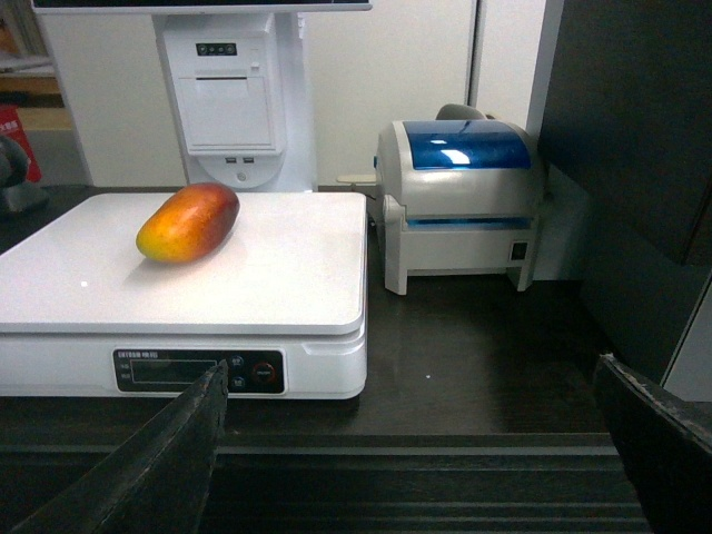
Question: How far forward along the gripper's pointing direction does the mango sit relative to the gripper's fingertips? Answer in m.
Answer: 0.284 m

Question: does the scale fall within 0.15 m of gripper tips
True or false?
Answer: False

Question: The mango on the left side of the tool? True or false?
Answer: True

